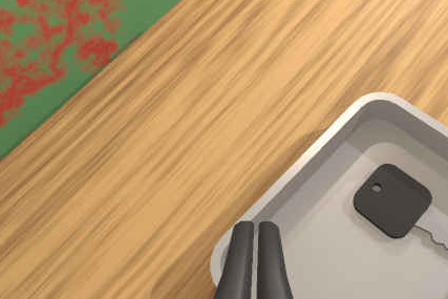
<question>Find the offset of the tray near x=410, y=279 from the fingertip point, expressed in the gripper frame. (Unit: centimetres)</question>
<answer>5.9 to the right, 8.1 down and 5.6 forward</answer>
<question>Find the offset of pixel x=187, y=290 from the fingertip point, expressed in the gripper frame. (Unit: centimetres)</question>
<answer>3.3 to the left, 9.5 down and 6.3 forward</answer>
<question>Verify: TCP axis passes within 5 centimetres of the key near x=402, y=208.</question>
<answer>no</answer>
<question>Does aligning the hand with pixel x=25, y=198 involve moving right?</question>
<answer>no</answer>
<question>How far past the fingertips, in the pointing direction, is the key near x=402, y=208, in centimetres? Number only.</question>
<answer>7.9</answer>
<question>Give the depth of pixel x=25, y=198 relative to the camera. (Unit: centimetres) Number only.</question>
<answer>21.3</answer>
